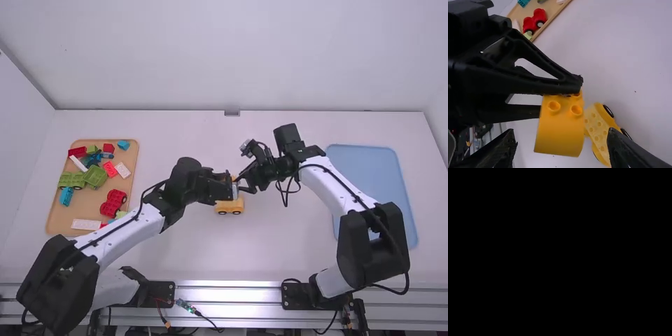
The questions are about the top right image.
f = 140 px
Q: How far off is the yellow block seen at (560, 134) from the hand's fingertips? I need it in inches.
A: 0.2
